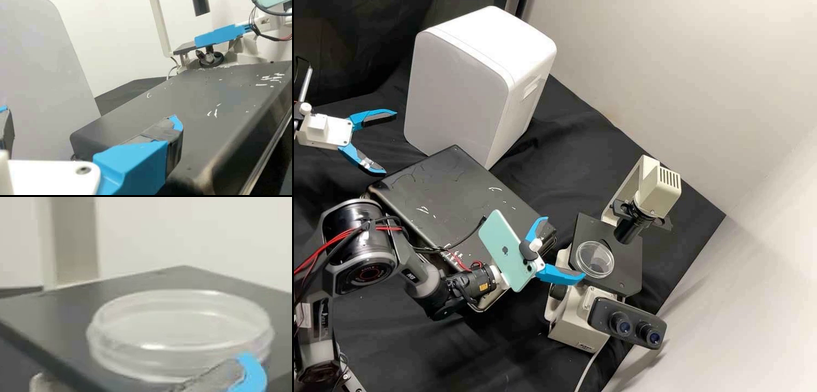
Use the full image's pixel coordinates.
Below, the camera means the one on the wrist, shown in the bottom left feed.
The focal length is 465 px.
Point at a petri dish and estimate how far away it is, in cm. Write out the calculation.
Position in the image: (179, 329)
Endpoints: (87, 336), (274, 336)
Span in the image = 274 − 87 = 187 px
Real span ≈ 8.9 cm
Depth = focal length × real span ÷ span in the image = 465 × 8.9 ÷ 187 = 22.1 cm
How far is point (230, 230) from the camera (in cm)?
50.7
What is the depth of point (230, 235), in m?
0.508
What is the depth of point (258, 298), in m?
0.305
